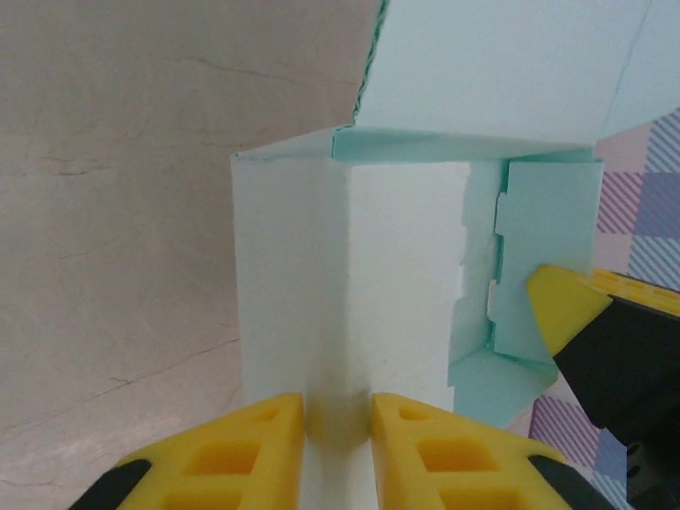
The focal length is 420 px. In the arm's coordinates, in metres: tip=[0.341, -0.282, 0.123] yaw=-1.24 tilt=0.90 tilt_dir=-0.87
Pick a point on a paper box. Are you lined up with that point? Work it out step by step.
Paper box: pixel (340, 288)
Spot straight below the gripper: (337, 414)
Gap right in the picture ≈ 0.001 m
Gap up in the picture ≈ 0.029 m
Picture right, in the arm's axes = (cos(yaw), sin(yaw)) = (cos(-1.24), sin(-1.24)) = (0.325, -0.946)
Picture up, in the arm's axes = (-sin(yaw), cos(yaw)) = (0.946, 0.325)
Move = gap right · picture right + gap up · picture up = 0.001 · (0.325, -0.946) + 0.029 · (0.946, 0.325) = (0.028, 0.008) m
Goal = tip + move = (0.341, -0.282) + (0.028, 0.008) = (0.369, -0.274) m
Distance to move = √(0.028² + 0.008²) = 0.029 m
Lined up (within 0.02 m)? 0.029 ≥ 0.02, so no
